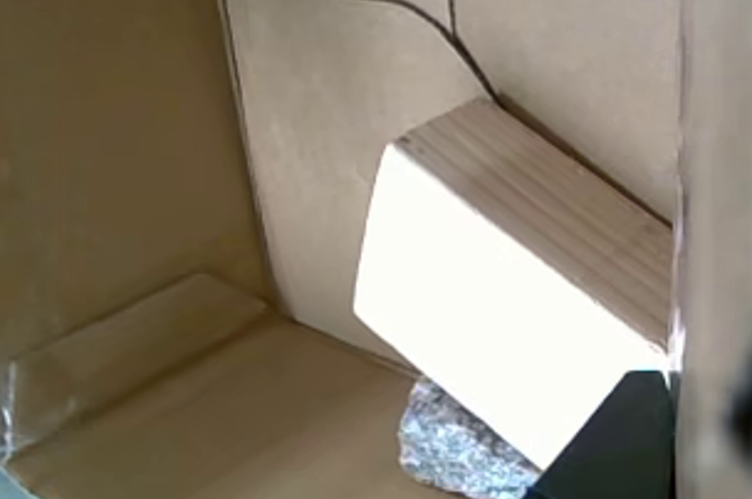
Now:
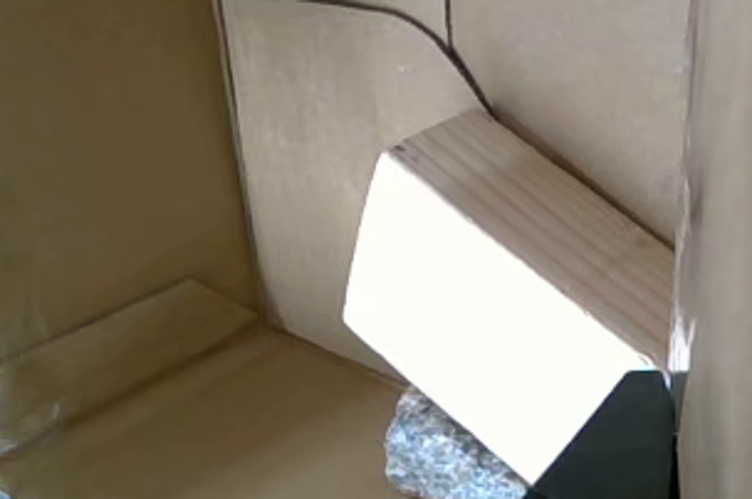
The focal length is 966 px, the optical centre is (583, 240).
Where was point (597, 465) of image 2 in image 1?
on the gripper
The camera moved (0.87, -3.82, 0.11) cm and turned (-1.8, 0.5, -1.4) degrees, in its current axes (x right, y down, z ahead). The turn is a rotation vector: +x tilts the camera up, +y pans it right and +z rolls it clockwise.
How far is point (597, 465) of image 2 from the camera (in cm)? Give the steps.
In image 1: it moves with the camera, so can't triangulate
Depth by eye: about 7.8 cm
